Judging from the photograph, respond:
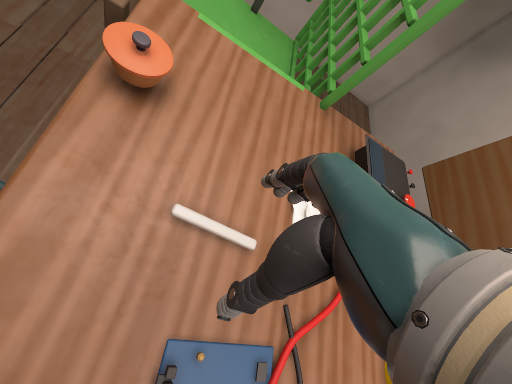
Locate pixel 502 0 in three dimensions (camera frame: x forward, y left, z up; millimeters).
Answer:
(1739, -1931, 1500)

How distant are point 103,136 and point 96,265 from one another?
234 mm

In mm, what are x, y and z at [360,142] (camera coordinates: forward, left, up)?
(920, -433, 205)

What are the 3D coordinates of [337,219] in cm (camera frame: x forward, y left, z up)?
(9.2, -3.4, -1.1)

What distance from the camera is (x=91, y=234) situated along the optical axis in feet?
1.200

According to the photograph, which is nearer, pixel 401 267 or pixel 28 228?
pixel 401 267

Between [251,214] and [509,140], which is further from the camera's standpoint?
[509,140]

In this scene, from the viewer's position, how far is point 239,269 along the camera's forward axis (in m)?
0.480

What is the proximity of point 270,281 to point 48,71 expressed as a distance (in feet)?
4.981

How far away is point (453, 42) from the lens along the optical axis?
6.694 ft

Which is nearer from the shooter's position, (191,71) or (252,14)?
(191,71)

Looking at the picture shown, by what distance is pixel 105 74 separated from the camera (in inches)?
18.03

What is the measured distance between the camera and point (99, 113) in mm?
429

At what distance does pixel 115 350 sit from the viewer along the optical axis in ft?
1.109

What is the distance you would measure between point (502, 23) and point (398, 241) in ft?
9.769

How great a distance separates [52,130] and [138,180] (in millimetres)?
156

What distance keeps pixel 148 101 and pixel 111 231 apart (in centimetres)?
28.8

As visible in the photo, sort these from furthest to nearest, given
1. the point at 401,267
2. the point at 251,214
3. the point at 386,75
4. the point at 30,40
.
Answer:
the point at 386,75 > the point at 30,40 > the point at 251,214 > the point at 401,267

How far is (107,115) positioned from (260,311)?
50.7 centimetres

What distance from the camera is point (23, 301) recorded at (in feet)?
1.000

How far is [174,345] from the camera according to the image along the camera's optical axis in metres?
0.372

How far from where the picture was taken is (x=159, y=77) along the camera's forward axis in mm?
440

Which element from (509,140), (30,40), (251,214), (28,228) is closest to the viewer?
(28,228)
